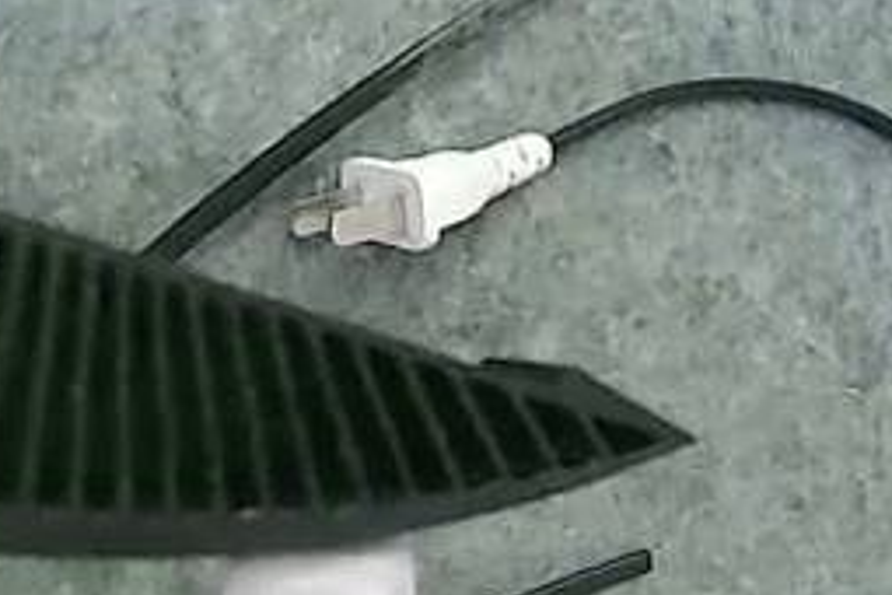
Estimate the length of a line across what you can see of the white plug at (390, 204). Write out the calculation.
Actual span: about 4.2 cm
Edge pixels: (297, 218), (522, 185)
Span in the image = sqrt((522 - 297)^2 + (218 - 185)^2) = 227 px
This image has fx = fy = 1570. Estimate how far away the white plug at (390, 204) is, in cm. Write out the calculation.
Distance = focal length * actual span / span in the image = 1570 * 4.2 / 227 = 29.0 cm
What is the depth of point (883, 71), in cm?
33.7
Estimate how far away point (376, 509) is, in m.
0.115
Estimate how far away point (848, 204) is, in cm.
33.3
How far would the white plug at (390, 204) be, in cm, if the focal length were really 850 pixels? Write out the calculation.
Distance = focal length * actual span / span in the image = 850 * 4.2 / 227 = 15.7 cm
